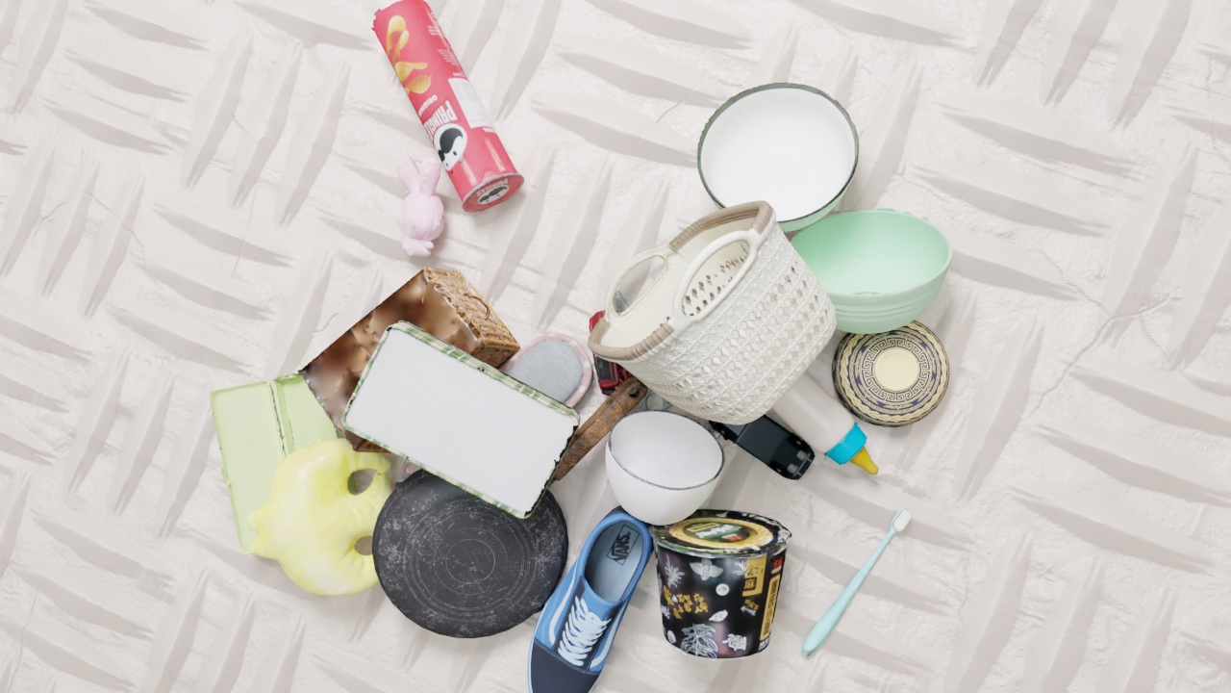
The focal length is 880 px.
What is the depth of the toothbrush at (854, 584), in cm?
88.0
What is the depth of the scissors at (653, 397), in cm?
92.6
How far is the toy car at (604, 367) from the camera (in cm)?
92.4
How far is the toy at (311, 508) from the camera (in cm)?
93.6
